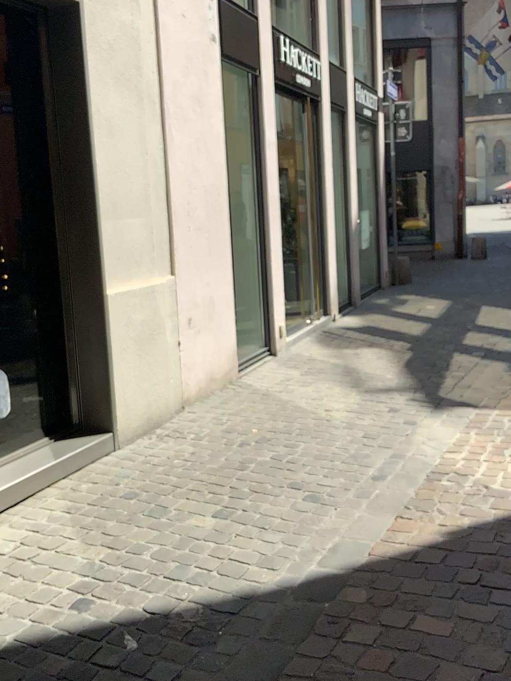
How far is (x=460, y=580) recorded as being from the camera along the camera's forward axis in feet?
8.86

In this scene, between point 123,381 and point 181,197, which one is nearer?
point 123,381

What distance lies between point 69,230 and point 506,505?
2.49m

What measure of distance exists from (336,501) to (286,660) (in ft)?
3.69

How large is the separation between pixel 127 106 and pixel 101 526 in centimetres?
237

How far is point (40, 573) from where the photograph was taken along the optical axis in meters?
2.92

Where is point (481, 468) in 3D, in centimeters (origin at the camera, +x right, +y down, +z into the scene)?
(106, 60, 366)

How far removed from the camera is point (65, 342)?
164 inches

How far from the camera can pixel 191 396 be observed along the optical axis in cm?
496

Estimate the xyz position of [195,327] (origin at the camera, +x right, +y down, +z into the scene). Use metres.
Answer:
(-0.38, -0.08, 4.95)

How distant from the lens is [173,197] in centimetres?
477

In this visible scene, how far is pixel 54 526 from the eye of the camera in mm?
3312

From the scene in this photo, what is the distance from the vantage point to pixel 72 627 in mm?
2576

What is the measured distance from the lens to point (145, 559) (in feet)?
9.86

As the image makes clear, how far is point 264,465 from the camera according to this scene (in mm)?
3849

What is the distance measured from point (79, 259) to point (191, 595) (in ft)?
6.43

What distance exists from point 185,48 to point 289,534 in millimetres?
3214

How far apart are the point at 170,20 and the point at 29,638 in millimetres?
3652

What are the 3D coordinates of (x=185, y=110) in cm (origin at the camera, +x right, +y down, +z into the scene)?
(-45, -147, 493)
